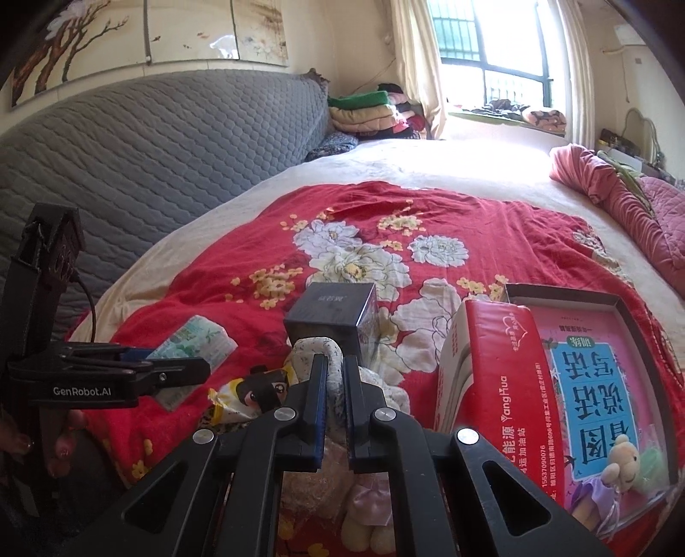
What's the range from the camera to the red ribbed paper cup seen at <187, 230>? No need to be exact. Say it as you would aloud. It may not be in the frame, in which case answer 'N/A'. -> N/A
Could you work out the distance between the point at <324, 287> and the red box seen at <500, 376>? No need to be exact. Say it as you would aloud. It may not be in the frame, in which case answer 'N/A'. -> One hundred ninety-six millimetres
